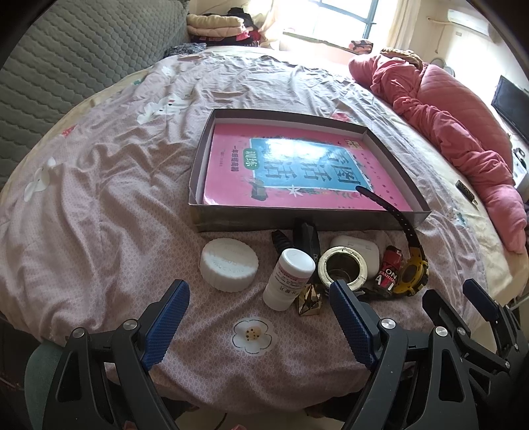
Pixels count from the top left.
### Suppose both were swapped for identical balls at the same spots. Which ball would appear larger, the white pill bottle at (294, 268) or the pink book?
the white pill bottle

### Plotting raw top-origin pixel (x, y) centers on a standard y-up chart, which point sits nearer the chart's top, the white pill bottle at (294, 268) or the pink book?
the white pill bottle

